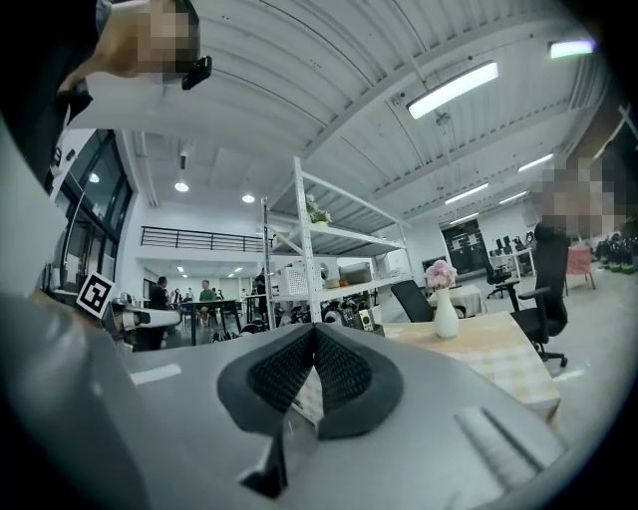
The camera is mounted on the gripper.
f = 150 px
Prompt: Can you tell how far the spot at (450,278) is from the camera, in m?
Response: 0.470

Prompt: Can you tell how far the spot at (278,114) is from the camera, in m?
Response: 1.353

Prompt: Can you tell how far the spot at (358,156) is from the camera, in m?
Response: 2.161

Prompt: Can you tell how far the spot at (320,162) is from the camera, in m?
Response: 2.218

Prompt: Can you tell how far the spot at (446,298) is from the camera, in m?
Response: 0.485

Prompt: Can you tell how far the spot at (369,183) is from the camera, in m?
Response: 2.885

